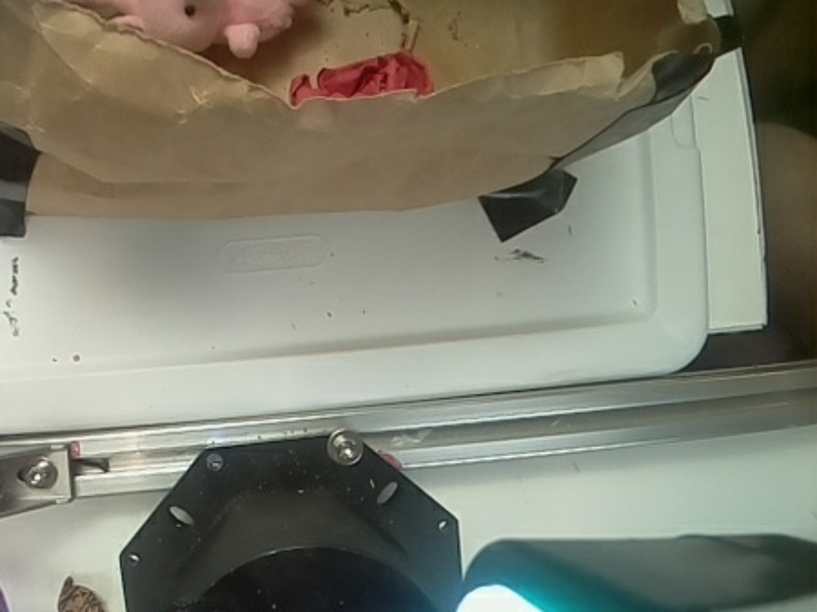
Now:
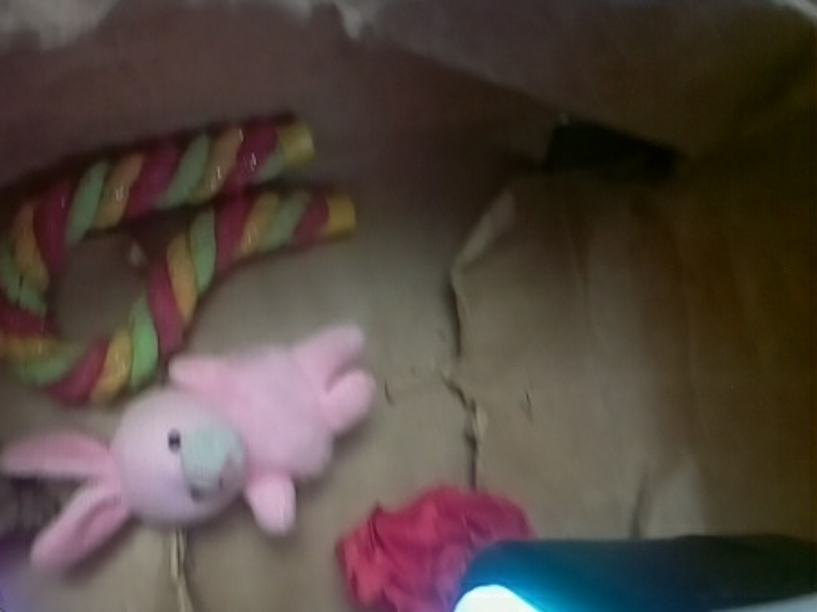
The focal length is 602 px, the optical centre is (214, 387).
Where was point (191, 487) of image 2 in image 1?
[186, 1]
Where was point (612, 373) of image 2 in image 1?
[524, 10]
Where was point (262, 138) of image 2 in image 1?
out of view
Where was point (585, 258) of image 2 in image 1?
out of view
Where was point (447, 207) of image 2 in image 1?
out of view
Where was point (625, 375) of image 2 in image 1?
[533, 11]
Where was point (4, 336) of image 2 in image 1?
out of view
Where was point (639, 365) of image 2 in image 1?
[544, 3]
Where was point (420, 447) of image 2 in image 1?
[365, 46]
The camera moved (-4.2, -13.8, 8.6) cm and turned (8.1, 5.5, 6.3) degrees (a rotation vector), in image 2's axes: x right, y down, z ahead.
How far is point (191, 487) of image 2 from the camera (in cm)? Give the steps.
Match in image 1: (186, 1)
Lens distortion: too large to triangulate
Estimated depth ~ 15.4 cm
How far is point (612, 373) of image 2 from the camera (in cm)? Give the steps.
Match in image 1: (524, 10)
Lens distortion: too large to triangulate
Estimated depth ~ 20.1 cm
